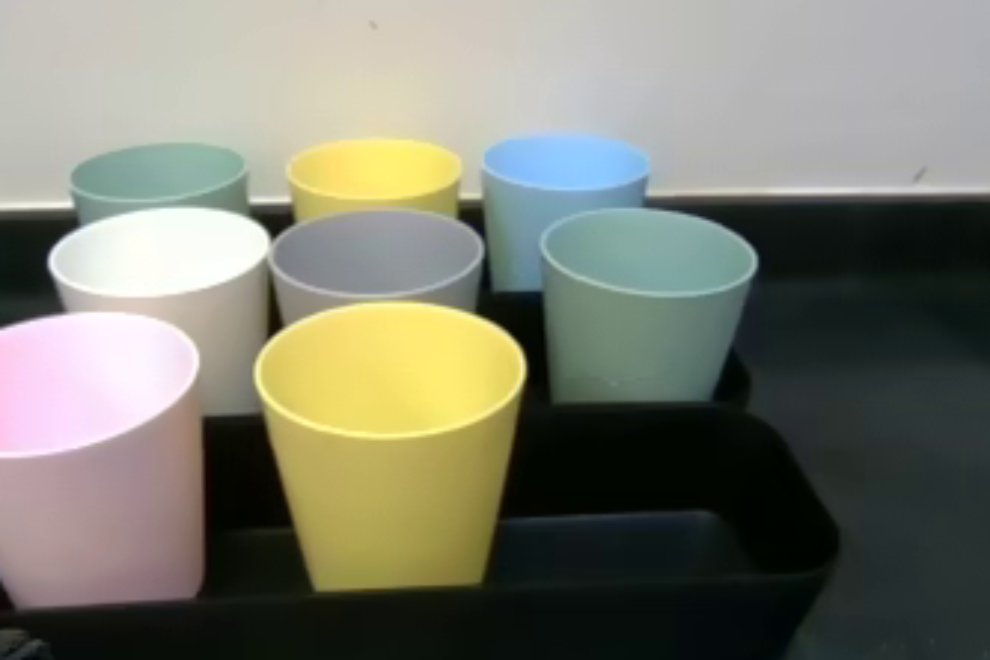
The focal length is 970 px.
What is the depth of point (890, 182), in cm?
48.9
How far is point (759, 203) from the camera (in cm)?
48.7
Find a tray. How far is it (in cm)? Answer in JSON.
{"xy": [667, 530], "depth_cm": 33.7}
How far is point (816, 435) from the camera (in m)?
0.393
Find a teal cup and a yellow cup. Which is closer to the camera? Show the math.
Teal cup: at (646, 266), depth ≈ 36.1 cm
Yellow cup: at (387, 379), depth ≈ 31.0 cm
Depths: 31.0 < 36.1
Answer: yellow cup
